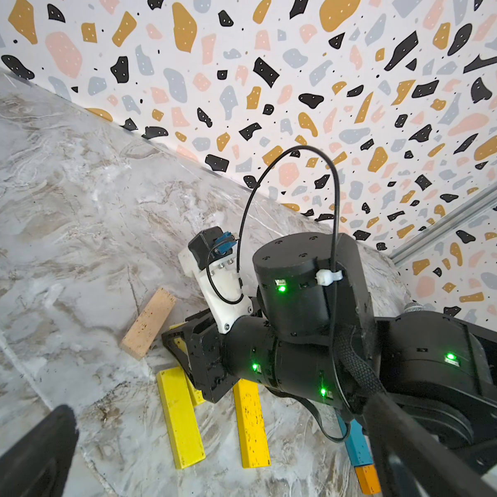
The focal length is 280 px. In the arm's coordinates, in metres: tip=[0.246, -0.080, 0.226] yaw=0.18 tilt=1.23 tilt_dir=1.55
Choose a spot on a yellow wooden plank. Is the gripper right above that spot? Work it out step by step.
Yellow wooden plank: at (175, 396)
Going straight down, the gripper lands at: (86, 475)
Gap right in the image ~ 0.071 m
Gap up in the image ~ 0.066 m
Image right, in the arm's axes = (cos(yaw), sin(yaw)) = (cos(0.18), sin(0.18)) = (0.984, 0.179)
Image up, in the arm's axes = (-sin(yaw), cos(yaw)) = (-0.179, 0.984)
Move = gap right * image right + gap up * image up = 0.071 * (0.984, 0.179) + 0.066 * (-0.179, 0.984) = (0.058, 0.078) m
Goal = tip + move = (0.246, -0.080) + (0.058, 0.078) = (0.304, -0.002) m
Distance to move = sqrt(0.058**2 + 0.078**2) = 0.097 m
Lined up (within 0.02 m)? 0.097 >= 0.02, so no
